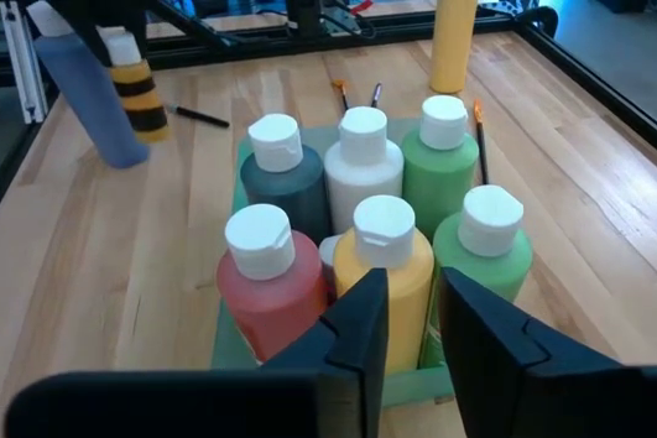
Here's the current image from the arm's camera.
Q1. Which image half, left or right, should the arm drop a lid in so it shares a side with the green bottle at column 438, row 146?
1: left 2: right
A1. 2

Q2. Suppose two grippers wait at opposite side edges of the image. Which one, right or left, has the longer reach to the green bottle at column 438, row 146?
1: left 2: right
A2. 1

